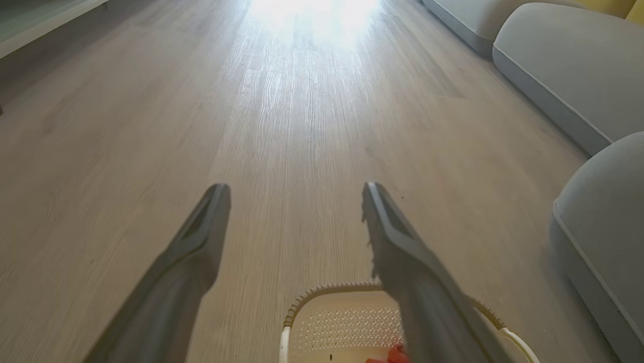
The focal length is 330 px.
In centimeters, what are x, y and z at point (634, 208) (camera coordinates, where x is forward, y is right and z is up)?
(55.0, 50.6, -4.3)

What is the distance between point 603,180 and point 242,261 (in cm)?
67.6

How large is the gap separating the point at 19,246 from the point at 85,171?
0.215m

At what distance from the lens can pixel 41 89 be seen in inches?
37.76

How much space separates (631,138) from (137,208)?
0.953 m

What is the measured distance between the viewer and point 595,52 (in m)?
1.095

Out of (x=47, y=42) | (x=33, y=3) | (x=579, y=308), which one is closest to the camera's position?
(x=579, y=308)

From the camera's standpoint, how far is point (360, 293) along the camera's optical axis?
0.476 meters

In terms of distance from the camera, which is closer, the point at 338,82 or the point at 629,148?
the point at 629,148

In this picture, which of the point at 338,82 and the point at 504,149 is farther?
the point at 338,82

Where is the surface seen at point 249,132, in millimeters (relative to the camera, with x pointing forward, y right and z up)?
(964, -214, 145)

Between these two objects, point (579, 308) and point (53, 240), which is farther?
point (579, 308)

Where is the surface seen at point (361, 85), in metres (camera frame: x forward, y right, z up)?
(1.312, 0.156, 0.385)

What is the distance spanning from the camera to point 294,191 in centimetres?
81.3

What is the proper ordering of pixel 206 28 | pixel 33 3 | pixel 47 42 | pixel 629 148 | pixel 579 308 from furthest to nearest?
pixel 206 28 → pixel 47 42 → pixel 33 3 → pixel 579 308 → pixel 629 148

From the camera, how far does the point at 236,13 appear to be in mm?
1765

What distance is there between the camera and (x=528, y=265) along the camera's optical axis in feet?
2.487

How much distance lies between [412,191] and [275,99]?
55.8 cm

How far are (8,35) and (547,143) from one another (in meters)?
1.706

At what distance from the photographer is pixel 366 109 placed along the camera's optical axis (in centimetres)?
117.2

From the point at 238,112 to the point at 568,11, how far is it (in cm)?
140.6

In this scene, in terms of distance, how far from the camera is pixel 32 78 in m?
0.995

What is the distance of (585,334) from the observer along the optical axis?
2.149ft
